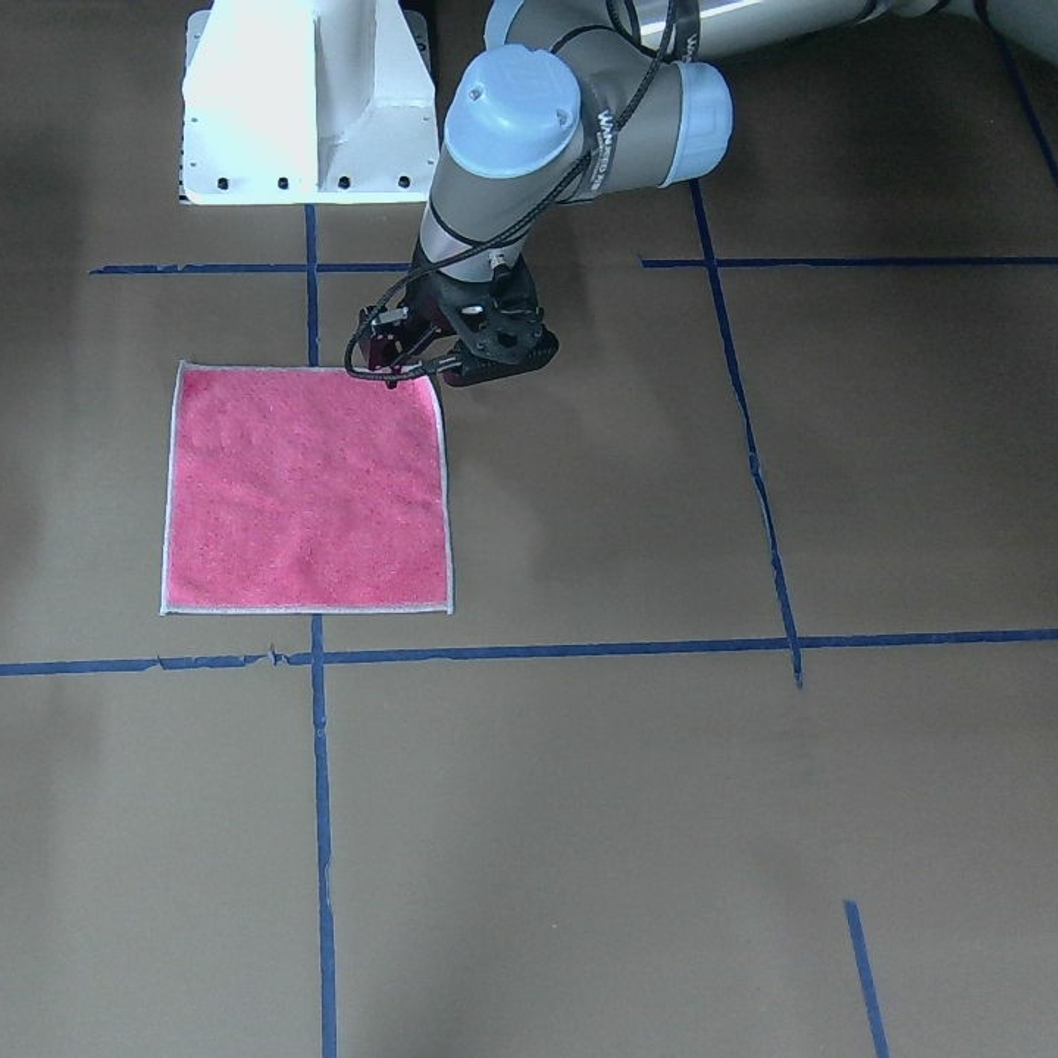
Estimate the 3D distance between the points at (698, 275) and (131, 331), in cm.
56.1
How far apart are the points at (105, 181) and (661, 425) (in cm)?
60.3
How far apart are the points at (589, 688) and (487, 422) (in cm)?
26.1
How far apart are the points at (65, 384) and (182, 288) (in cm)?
14.7
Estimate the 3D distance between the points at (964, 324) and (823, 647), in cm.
39.7
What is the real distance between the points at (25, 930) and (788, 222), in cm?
97.0
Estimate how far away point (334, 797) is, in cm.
78.7
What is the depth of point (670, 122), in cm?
65.2
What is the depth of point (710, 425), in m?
0.943
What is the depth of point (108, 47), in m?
1.105
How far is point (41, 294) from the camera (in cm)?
96.9
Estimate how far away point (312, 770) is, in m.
0.797
